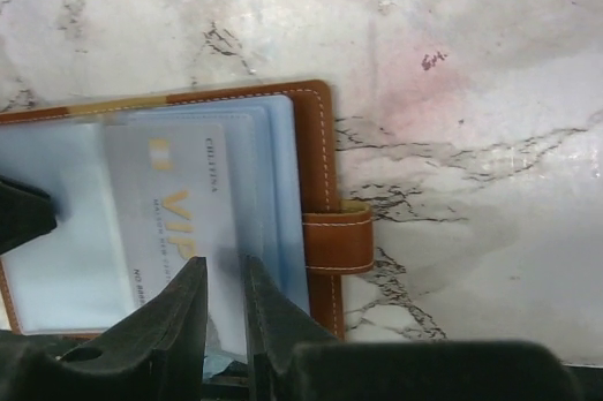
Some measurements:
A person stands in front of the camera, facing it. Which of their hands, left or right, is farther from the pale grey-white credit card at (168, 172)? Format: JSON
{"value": "left"}

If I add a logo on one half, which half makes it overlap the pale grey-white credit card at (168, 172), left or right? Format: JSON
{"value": "left"}

